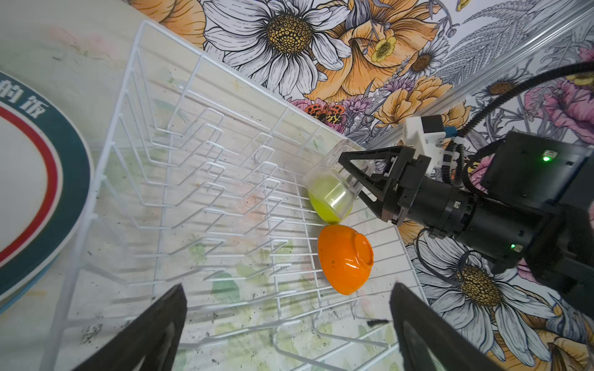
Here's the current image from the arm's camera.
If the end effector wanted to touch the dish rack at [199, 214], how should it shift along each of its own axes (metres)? Shift 0.120 metres to the left, 0.080 metres down and 0.173 metres forward.
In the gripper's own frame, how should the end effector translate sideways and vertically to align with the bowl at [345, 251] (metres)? In the gripper frame, pointing the fingers straight at the bowl at [345, 251] calls for a shift of 0.096 metres to the right and 0.168 metres down.
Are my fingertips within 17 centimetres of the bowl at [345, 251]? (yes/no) no
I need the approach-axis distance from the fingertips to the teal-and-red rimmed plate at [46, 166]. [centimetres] About 10.3 centimetres, forward only.
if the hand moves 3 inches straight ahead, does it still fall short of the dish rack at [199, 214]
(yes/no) yes
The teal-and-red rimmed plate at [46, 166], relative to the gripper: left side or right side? Easy: left.
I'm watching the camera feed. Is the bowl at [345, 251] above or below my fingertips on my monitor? The bowl at [345, 251] appears above the fingertips in the shot.
